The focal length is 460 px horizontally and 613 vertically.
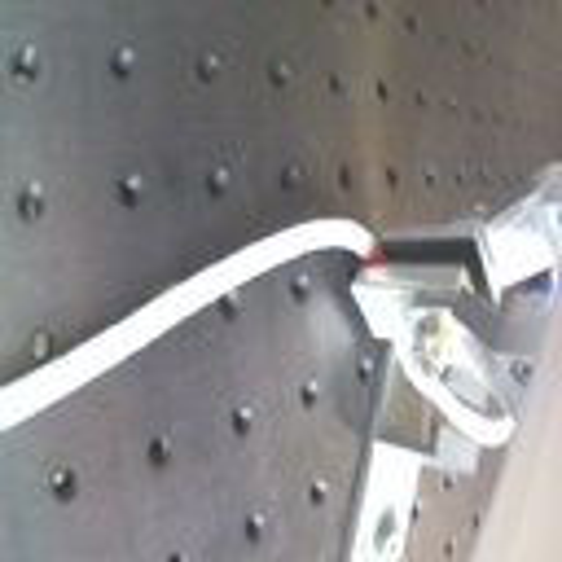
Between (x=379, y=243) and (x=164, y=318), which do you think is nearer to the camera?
(x=164, y=318)

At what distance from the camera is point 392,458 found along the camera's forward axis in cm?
15.8

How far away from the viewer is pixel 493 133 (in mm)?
221

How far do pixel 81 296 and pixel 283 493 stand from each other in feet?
0.240

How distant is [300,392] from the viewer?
138mm

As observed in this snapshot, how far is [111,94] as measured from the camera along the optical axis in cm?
10.6

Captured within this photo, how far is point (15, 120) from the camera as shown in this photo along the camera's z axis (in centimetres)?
9.2

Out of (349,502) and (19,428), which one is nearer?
(19,428)

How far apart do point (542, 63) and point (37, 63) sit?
311 millimetres

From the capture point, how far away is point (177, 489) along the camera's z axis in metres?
0.113

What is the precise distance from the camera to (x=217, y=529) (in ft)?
0.392

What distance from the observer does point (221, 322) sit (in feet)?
0.403

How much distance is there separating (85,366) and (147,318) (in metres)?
0.017

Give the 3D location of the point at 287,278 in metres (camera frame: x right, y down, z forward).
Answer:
(0.003, 0.000, 0.137)

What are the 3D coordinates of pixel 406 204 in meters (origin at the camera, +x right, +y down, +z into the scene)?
(0.050, -0.022, 0.172)

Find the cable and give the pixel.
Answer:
(186, 296)

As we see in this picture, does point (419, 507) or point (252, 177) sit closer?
point (252, 177)

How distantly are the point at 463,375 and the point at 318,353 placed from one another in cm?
5.0
